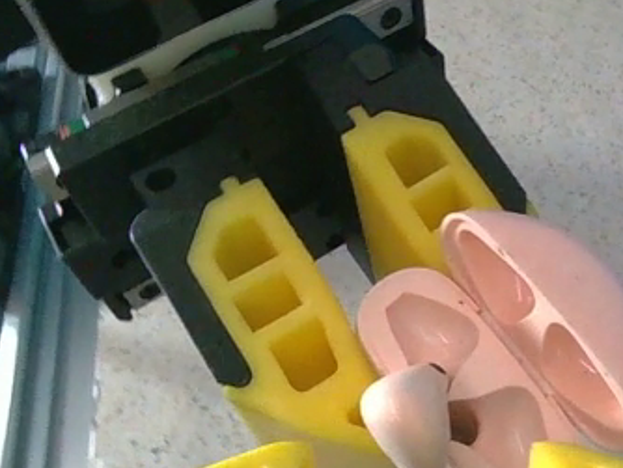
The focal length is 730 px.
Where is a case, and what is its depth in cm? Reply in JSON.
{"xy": [510, 452], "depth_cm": 12.0}
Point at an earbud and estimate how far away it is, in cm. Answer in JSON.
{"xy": [411, 418], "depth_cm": 10.8}
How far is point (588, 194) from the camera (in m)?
0.47
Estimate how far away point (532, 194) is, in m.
0.47
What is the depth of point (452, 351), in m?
0.13
